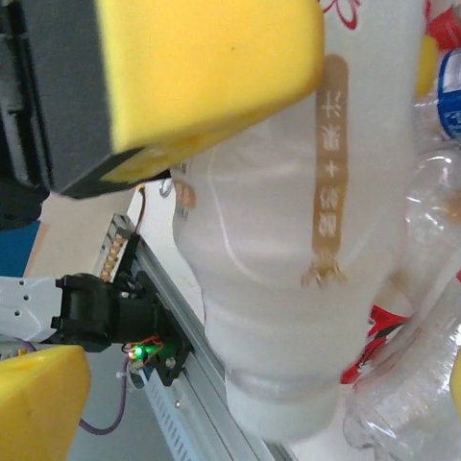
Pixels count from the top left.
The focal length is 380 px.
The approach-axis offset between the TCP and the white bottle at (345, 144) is 0.022 metres.
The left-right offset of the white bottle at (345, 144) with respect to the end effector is 0.018 metres right.
